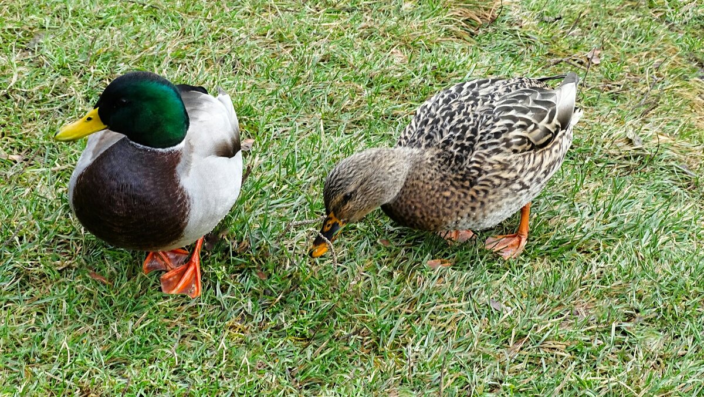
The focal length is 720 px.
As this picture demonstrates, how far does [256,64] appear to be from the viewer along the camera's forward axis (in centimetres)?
462

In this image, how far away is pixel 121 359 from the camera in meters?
3.06

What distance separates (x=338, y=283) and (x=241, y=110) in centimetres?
138

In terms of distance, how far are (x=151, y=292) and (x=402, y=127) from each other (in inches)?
73.3

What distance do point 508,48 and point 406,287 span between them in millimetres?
2362

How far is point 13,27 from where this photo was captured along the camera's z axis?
450 centimetres

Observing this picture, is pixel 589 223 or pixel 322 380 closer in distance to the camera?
pixel 322 380

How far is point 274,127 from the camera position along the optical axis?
168 inches

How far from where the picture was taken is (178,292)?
330 centimetres

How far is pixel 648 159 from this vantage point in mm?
4332

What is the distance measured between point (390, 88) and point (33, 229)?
2.32m

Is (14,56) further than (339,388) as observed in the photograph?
Yes

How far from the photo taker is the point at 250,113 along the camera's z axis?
4.27 meters

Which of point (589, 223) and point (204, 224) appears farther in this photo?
point (589, 223)

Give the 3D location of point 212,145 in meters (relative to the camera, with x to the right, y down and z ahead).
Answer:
(-0.62, -0.24, 3.18)

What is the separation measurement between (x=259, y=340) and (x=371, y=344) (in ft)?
1.66

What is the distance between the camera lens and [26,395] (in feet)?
9.38

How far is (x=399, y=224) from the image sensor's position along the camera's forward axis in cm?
352

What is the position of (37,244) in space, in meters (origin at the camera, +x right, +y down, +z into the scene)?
(-1.49, 0.22, 3.38)

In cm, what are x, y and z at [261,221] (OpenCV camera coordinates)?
(-46, 11, 364)

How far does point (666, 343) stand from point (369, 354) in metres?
1.39
